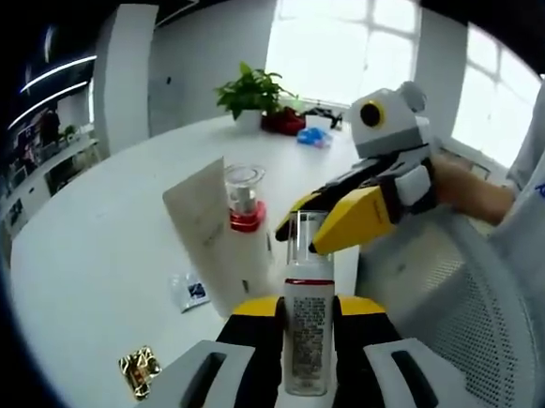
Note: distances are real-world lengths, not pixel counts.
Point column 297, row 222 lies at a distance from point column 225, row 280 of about 8.5 centimeters.
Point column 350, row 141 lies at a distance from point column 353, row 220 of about 101.8 centimeters.
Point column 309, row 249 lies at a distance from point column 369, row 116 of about 13.6 centimeters.
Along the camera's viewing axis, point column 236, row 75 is 201.5 centimeters out.
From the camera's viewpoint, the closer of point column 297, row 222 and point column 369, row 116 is point column 297, row 222.
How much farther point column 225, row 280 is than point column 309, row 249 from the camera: 4.4 centimeters.
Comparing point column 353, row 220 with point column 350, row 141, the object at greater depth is point column 350, row 141.
